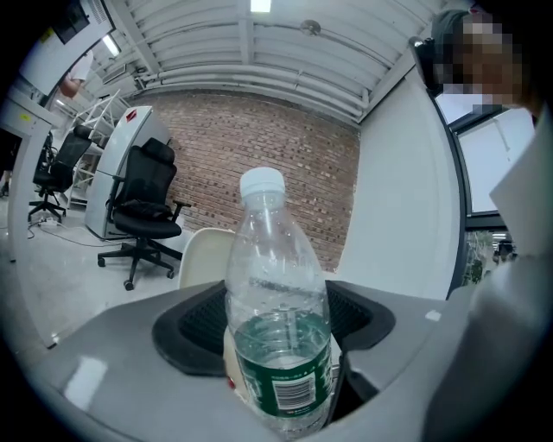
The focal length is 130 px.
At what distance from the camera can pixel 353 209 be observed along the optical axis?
59.32 inches

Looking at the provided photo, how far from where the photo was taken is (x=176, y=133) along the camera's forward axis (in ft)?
4.539

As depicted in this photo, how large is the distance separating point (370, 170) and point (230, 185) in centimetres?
168.3

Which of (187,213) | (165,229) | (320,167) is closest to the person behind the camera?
(165,229)

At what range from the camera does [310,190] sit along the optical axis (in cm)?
149.5

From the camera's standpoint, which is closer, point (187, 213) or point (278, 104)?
point (187, 213)

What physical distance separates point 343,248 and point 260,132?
1.802 metres

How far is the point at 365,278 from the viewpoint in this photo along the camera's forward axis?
1.009 m

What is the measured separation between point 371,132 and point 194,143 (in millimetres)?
2399

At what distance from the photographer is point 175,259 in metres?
1.242

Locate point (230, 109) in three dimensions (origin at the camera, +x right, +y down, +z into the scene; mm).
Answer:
(-633, -1553, 1468)

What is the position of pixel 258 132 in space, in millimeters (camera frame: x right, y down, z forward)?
(-207, -1103, 1482)

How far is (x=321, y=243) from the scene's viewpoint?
1471mm

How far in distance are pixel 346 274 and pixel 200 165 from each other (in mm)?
2126

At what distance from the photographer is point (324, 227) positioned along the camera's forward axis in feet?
4.871

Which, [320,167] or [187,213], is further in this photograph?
[320,167]

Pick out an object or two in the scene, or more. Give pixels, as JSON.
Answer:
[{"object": "bottle", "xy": [280, 329]}]

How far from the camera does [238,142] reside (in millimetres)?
1453
